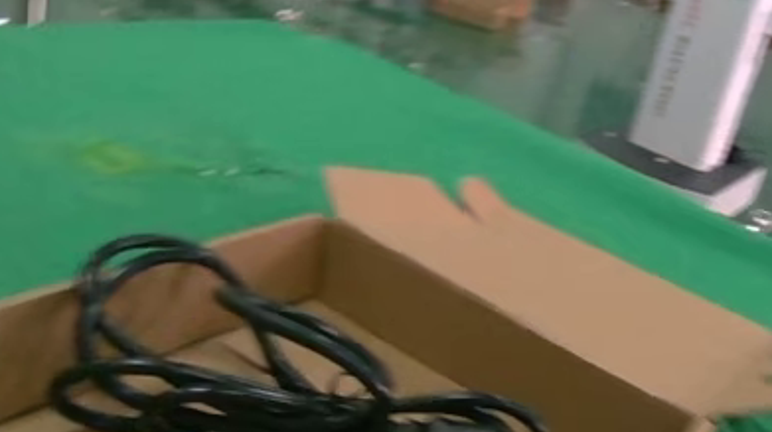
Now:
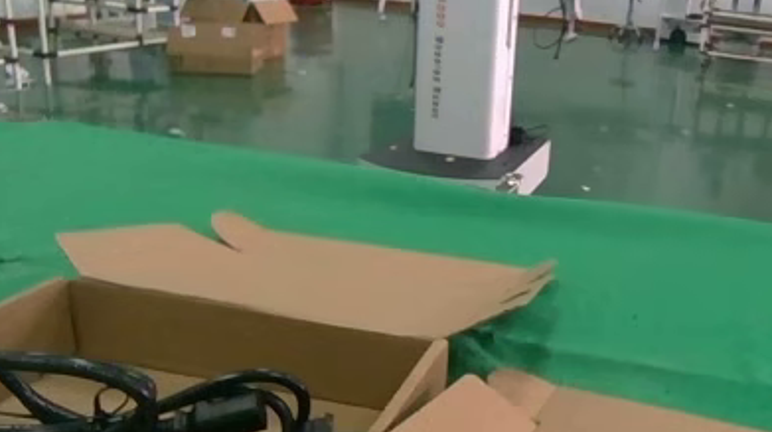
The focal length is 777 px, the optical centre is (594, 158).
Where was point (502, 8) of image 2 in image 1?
[754, 23]
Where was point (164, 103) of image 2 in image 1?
[411, 37]
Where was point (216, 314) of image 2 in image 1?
[460, 303]
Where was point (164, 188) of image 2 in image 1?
[419, 134]
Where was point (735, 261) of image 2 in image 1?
out of view
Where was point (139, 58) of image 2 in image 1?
out of view
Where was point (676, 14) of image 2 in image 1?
out of view
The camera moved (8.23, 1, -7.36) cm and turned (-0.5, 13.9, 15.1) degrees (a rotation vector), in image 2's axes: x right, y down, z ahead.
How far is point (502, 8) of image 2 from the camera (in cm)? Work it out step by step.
Same point in image 1: (754, 23)
Lens distortion: small
With the camera's turn undone = (754, 23) rotated by (0.5, -13.9, -15.1) degrees = (525, 6)
Disparity in x = 525 − 502 = 23 px
Pixels from centre = 525 − 594 = -69 px
Depth = (focal length × move right − pixels from centre × move ahead) / disparity = (777 × 8.23 − (-69) × (-7.36)) / 23 = (6394.71 − 507.84) / 23 = 5886.87 / 23 = 256.0 cm
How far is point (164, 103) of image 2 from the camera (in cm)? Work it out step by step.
Same point in image 1: (411, 37)
Lens distortion: small
With the camera's turn undone = (411, 37) rotated by (0.5, -13.9, -15.1) degrees = (167, 101)
Disparity in x = 167 − 164 = 3 px, too small to triangulate
Estimated depth ≈ 403.5 cm
